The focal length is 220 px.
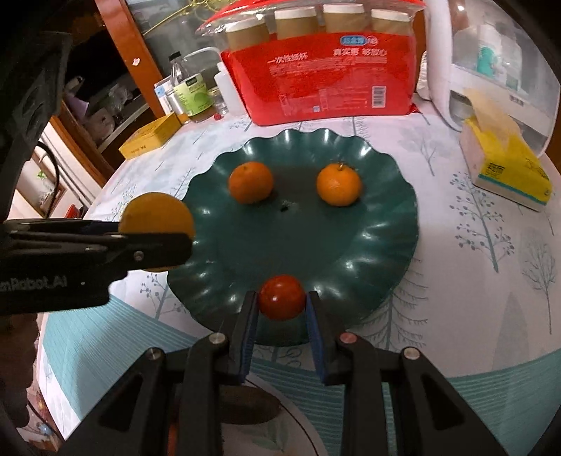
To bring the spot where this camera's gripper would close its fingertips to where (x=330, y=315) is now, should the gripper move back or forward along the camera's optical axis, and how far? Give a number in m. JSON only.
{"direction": "back", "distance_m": 0.034}

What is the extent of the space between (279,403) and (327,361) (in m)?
0.085

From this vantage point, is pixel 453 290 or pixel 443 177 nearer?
pixel 453 290

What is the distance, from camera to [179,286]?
0.168 meters

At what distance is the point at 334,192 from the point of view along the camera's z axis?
176 mm

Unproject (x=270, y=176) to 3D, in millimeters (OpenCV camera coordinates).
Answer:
(-11, -64, 206)

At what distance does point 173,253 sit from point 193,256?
0.094 m

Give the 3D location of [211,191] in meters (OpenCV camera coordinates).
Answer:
(-0.083, -0.060, 0.240)

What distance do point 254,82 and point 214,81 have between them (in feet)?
0.792

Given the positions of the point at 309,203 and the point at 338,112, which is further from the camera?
the point at 338,112

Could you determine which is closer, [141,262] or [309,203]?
[141,262]

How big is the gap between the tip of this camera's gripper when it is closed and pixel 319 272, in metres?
0.049

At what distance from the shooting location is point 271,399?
4.50 inches

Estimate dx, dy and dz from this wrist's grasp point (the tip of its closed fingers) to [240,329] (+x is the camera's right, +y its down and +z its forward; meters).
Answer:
(-0.018, 0.001, -0.044)

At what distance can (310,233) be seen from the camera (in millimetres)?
187

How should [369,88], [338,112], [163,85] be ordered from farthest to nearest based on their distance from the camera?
[163,85] → [338,112] → [369,88]

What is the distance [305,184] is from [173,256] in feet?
0.511

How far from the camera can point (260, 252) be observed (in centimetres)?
19.0

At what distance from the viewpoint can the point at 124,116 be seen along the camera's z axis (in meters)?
1.004

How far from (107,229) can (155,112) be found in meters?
0.702

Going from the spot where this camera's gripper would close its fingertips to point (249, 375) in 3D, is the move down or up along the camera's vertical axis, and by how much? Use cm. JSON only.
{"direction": "down", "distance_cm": 6.5}

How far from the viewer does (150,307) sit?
7.56 inches

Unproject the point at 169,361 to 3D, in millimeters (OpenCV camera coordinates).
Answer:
(-43, 46, 64)

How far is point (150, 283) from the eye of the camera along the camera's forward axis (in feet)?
0.685

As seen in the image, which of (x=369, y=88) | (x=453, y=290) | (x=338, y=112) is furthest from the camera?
(x=338, y=112)

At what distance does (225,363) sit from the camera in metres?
0.068

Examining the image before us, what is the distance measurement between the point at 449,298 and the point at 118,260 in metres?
0.215
